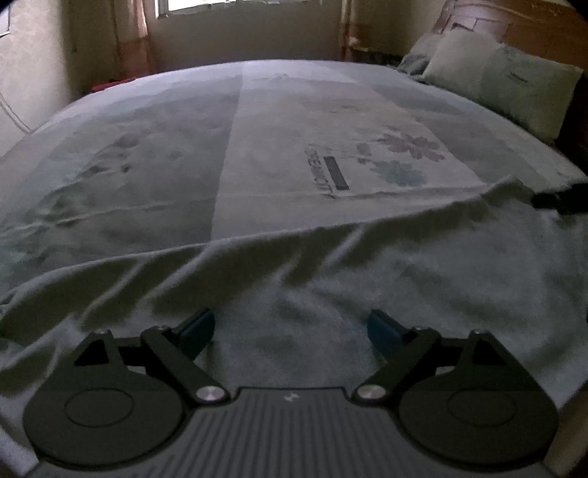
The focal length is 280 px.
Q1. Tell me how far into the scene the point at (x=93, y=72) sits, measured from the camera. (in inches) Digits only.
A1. 62

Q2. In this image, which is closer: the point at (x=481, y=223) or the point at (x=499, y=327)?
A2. point at (x=499, y=327)

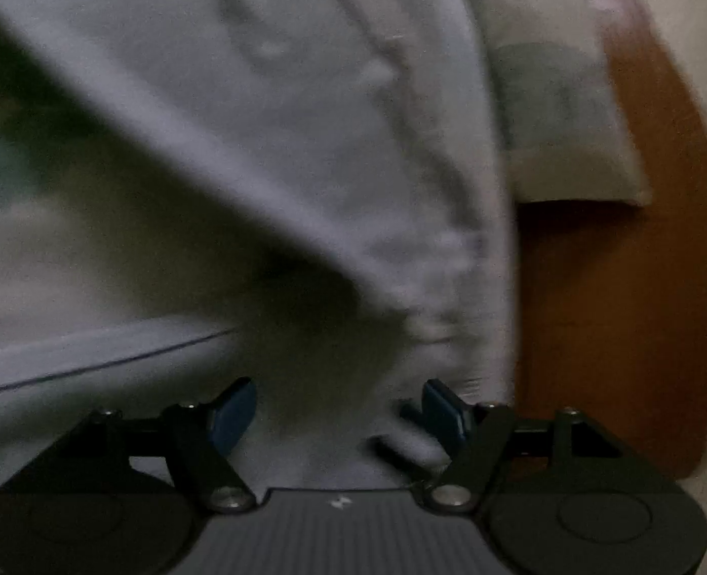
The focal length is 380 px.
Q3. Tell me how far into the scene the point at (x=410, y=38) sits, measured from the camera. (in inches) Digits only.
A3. 13

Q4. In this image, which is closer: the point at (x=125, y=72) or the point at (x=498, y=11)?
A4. point at (x=125, y=72)

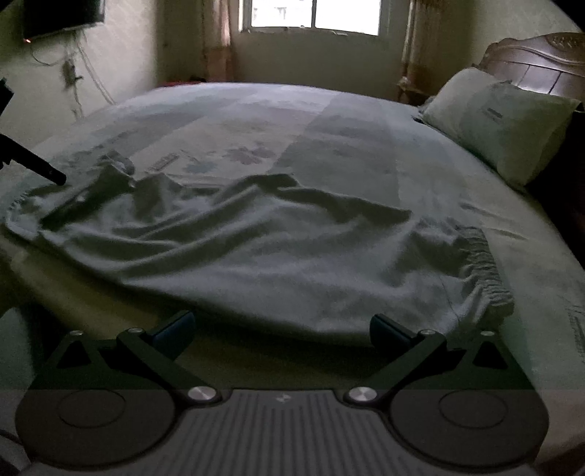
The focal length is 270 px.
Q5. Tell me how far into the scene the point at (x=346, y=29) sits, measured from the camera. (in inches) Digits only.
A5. 74

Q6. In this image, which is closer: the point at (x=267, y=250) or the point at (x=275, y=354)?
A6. point at (x=275, y=354)

